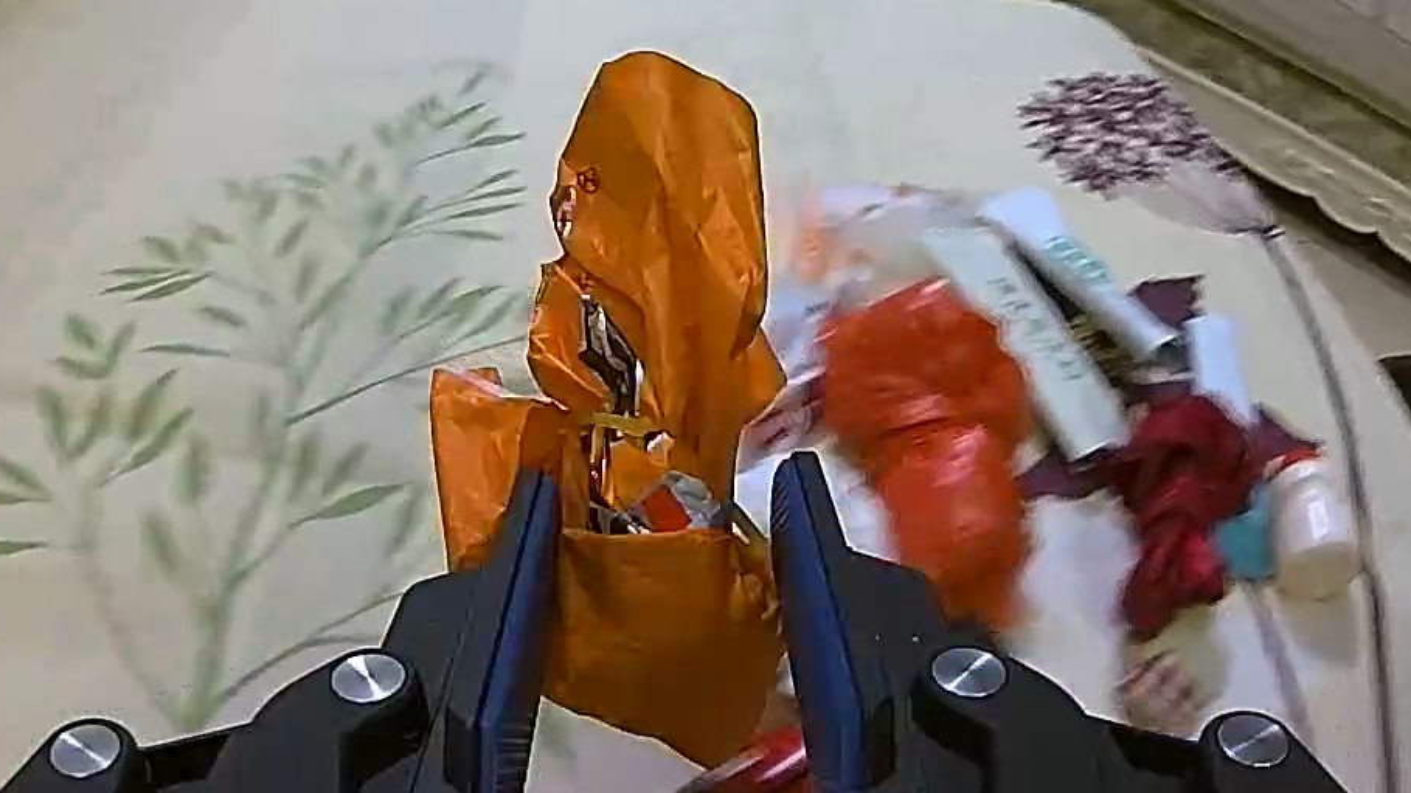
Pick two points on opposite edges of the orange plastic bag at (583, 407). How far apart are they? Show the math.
Real size ≈ 4.4 cm
Edges: (430, 407), (761, 409)
Apparent size = √((761 - 430)² + (409 - 407)²) = 331 px
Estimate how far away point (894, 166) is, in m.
0.346
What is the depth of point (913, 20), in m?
0.449
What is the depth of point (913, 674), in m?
0.079
